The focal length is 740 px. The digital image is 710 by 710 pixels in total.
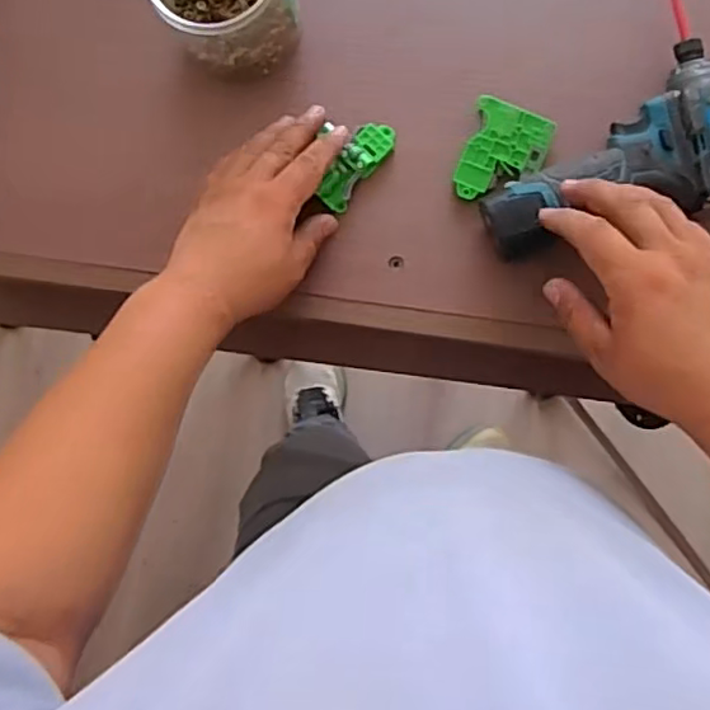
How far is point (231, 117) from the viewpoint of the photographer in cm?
61.7

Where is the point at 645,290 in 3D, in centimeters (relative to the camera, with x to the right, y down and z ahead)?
(16.6, -3.7, 41.6)

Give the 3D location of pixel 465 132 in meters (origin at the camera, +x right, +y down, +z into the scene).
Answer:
(0.088, -0.176, 0.566)

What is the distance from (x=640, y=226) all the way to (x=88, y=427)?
345 millimetres

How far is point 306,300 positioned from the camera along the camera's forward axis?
568mm

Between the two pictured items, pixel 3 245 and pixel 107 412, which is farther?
pixel 3 245

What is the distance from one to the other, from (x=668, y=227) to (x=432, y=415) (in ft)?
3.415

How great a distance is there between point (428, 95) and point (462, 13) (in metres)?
0.078

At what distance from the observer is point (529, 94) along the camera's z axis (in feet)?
1.841

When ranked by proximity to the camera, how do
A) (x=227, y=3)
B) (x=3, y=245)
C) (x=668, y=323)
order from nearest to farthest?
(x=668, y=323) < (x=227, y=3) < (x=3, y=245)

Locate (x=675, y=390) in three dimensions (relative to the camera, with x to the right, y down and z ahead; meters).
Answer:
(0.181, 0.019, 0.420)

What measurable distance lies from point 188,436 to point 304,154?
103.0cm

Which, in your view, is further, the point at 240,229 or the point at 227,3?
the point at 227,3

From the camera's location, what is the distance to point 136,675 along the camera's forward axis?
0.326 m

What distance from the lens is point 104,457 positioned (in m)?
0.445

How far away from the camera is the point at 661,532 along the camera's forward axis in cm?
136.2

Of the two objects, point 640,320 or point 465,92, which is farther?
point 465,92

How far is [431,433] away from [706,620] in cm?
111.8

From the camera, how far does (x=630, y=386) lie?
1.439 ft

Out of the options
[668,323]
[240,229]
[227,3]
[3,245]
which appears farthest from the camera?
[3,245]

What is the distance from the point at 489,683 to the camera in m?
0.300

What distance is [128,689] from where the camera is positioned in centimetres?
31.4

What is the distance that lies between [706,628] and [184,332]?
32.4 cm
